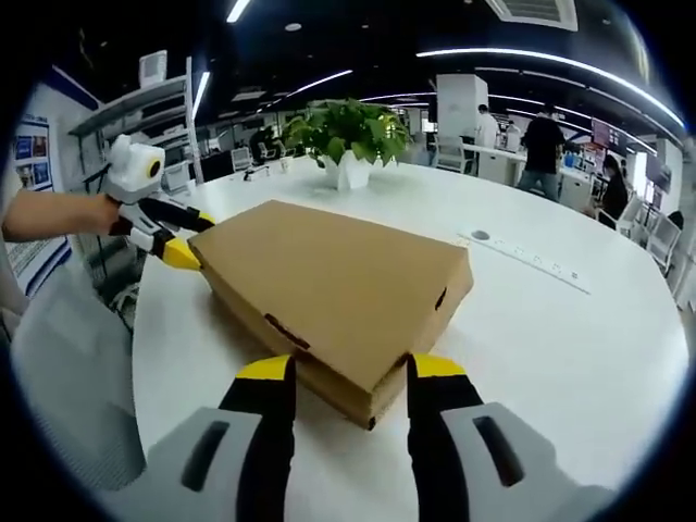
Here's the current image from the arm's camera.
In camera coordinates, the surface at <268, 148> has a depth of two hundred sixteen inches.
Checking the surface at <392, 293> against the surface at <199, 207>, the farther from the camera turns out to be the surface at <199, 207>.
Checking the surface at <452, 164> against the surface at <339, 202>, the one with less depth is the surface at <339, 202>.
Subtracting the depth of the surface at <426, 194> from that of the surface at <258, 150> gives one hundred eighty-seven inches.
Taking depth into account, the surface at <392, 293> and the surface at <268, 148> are two hundred fifty-six inches apart.
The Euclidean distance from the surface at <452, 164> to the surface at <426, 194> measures one hundred eight inches.
